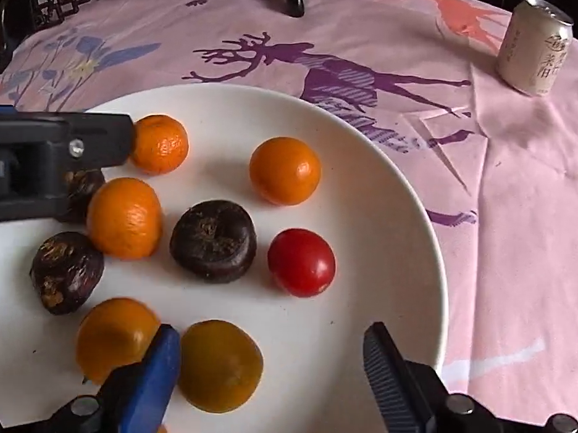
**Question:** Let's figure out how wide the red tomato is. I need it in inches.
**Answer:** 1.2 inches.

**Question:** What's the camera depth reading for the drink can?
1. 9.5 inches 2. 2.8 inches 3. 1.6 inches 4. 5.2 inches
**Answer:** 1

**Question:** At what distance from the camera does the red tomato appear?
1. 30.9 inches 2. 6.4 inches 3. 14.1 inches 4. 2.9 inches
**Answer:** 2

